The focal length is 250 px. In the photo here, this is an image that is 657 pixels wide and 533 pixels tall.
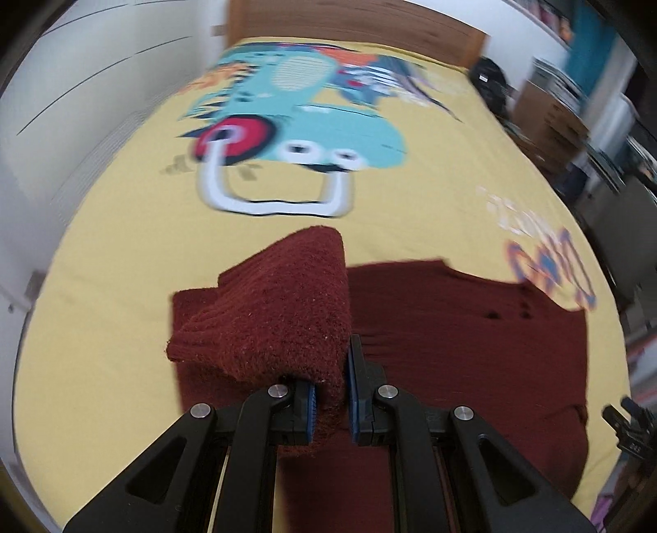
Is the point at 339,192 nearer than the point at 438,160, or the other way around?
the point at 339,192

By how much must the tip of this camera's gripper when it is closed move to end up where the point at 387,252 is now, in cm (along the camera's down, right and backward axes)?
(-7.0, 7.9, -21.5)

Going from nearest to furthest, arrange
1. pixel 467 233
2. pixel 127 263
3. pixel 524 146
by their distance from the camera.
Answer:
pixel 127 263 < pixel 467 233 < pixel 524 146

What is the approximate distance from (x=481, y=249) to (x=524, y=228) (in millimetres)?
201

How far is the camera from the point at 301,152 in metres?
0.446

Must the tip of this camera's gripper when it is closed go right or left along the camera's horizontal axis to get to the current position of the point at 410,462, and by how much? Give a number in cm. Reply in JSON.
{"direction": "right", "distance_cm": 1.9}

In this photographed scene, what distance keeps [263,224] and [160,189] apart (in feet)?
0.787

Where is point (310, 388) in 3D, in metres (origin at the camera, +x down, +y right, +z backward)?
(0.039, -0.007, -0.082)

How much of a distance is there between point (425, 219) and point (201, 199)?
37.1 centimetres

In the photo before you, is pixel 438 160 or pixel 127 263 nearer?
pixel 127 263

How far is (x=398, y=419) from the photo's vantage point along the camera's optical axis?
0.062m

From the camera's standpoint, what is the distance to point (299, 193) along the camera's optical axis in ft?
1.267

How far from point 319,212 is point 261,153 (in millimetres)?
196

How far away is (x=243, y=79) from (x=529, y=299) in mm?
1068

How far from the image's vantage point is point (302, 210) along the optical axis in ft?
1.206

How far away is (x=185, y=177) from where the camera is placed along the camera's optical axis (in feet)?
1.282

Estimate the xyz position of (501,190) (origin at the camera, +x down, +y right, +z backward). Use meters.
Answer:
(-0.221, 0.431, -0.505)

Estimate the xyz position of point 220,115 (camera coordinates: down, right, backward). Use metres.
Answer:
(-0.429, -0.293, -0.520)

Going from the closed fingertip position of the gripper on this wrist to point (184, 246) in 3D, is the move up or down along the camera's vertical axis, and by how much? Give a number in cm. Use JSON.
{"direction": "up", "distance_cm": 7.9}

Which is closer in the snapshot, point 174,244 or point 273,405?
point 273,405

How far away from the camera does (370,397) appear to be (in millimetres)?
74

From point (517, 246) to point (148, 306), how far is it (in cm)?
63.1

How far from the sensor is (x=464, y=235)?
384mm

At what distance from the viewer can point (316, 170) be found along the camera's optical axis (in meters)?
0.421

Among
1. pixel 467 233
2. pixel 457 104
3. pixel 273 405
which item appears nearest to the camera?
pixel 273 405

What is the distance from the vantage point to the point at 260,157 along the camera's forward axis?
1.404 feet

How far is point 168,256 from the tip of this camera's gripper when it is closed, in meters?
0.297
